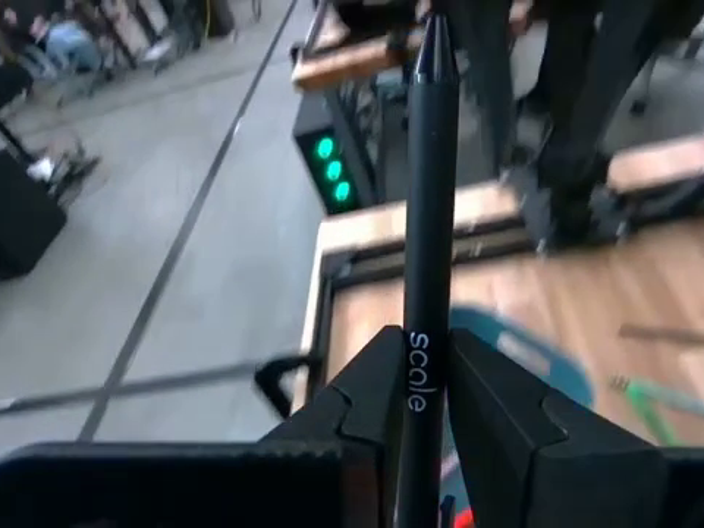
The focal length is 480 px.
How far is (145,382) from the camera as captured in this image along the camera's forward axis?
6.843 ft

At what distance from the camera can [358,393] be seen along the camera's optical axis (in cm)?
7.2

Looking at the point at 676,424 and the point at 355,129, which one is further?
the point at 355,129

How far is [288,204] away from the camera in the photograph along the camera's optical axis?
110.02 inches

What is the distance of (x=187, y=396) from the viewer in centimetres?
195.1

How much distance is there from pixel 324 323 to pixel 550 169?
1.227ft

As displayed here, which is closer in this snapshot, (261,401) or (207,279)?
(261,401)

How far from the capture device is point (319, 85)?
160.0 cm

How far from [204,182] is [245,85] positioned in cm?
167.9

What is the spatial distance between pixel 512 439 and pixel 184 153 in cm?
409.5

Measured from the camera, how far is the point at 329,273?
0.749m

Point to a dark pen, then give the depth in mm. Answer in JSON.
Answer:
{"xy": [427, 220], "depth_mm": 92}

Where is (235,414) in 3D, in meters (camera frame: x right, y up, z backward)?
(-0.432, -0.563, -1.807)

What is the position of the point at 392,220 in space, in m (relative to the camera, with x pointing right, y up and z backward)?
(0.072, 0.075, -0.825)

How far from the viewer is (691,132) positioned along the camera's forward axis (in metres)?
2.022

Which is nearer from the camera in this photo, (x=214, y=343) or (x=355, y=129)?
(x=355, y=129)

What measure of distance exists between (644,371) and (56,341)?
9.040 feet

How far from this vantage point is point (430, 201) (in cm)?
9.1
